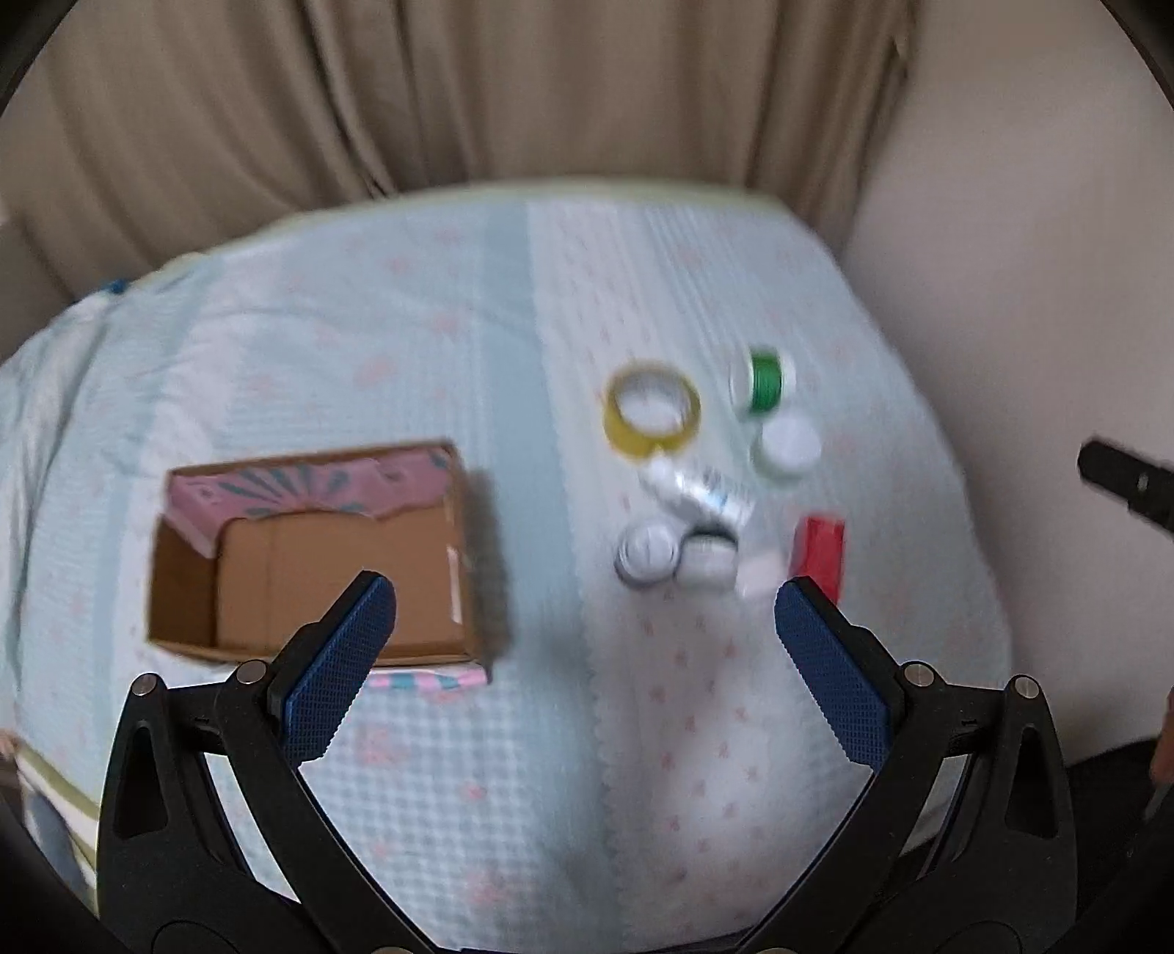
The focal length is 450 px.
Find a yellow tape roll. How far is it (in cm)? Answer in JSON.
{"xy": [658, 385], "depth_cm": 47.9}
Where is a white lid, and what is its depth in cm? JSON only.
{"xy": [789, 442], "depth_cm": 43.3}
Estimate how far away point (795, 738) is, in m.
0.319
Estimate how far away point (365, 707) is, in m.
0.316
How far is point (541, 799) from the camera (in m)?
0.290
